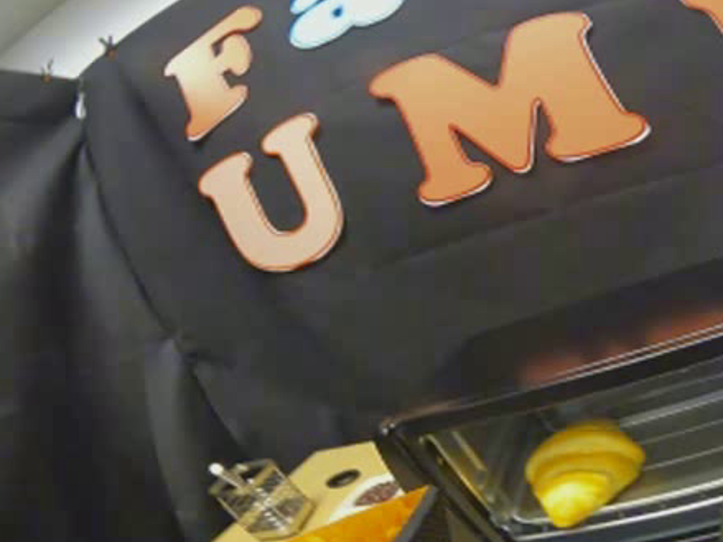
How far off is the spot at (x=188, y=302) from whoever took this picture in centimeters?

122.8 cm

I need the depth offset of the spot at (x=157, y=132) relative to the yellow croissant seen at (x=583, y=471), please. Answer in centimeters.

92.9 cm

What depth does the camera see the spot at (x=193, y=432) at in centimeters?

121.3 cm

